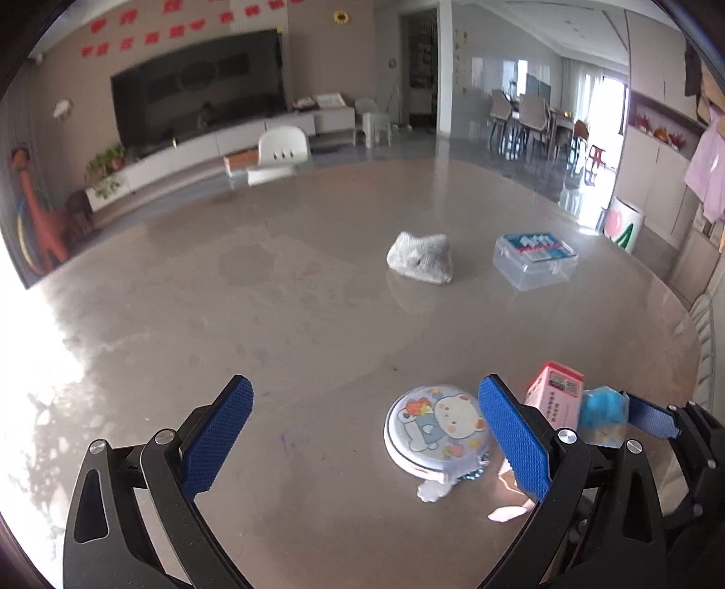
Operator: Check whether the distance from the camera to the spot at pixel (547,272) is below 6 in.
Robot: no
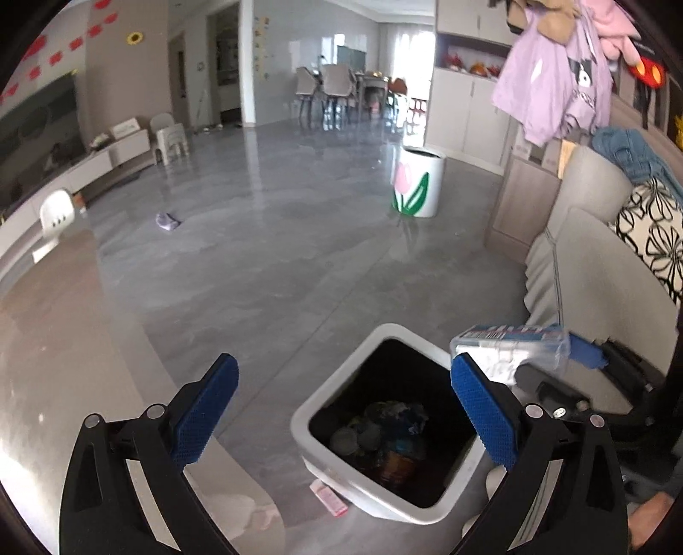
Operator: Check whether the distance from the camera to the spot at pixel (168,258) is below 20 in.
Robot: no
